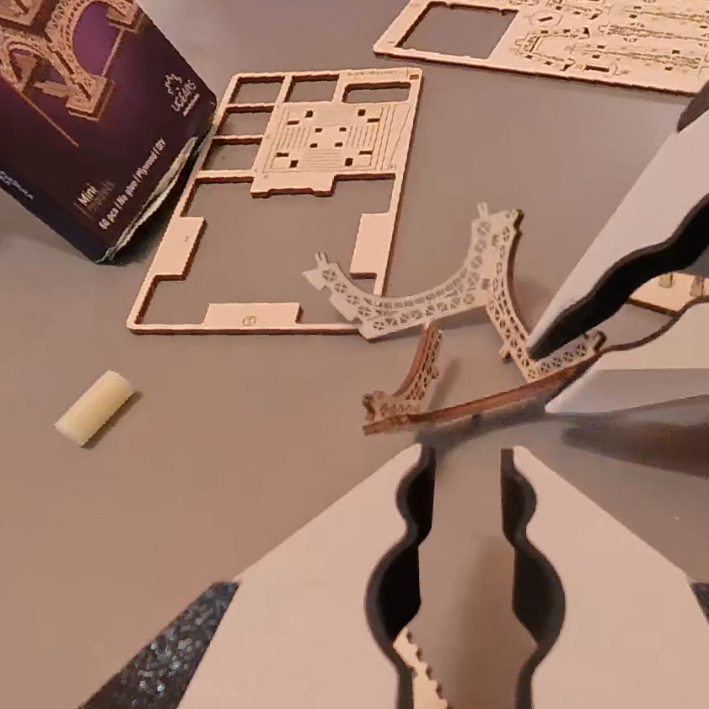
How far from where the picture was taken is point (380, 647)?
7.9 centimetres

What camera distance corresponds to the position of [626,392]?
16.6 centimetres

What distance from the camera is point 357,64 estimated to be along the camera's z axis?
0.371 metres

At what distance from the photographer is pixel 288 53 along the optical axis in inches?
15.30

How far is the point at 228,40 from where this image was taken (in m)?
0.406

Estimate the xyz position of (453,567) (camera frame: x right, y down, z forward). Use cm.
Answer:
(2.8, 5.8, 17.6)

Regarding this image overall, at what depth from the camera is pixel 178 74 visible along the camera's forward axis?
1.076ft

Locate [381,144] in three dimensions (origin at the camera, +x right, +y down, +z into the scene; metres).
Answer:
(0.016, -0.082, 0.317)

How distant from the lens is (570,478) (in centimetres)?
18.9

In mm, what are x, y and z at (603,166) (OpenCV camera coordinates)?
(102, -72, 285)

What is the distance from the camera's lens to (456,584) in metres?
0.173

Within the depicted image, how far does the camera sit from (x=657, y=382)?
0.523 ft
